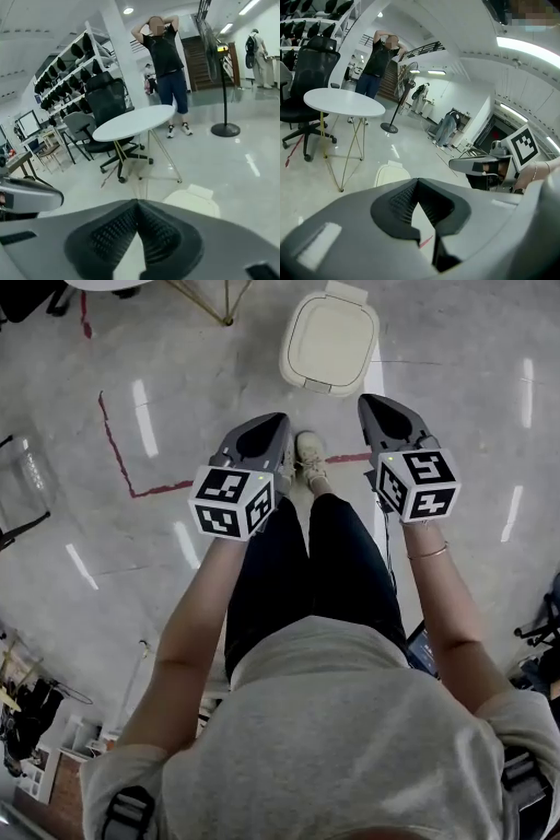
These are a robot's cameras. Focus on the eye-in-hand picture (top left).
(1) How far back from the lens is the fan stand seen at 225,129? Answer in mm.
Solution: roughly 1374mm
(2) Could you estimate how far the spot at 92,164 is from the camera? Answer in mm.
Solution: roughly 1674mm
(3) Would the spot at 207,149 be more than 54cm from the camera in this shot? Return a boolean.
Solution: true
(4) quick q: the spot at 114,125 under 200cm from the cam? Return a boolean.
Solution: true
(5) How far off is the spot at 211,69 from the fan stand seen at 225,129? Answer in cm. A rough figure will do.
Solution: roughly 80cm
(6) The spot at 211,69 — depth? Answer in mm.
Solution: roughly 1109mm
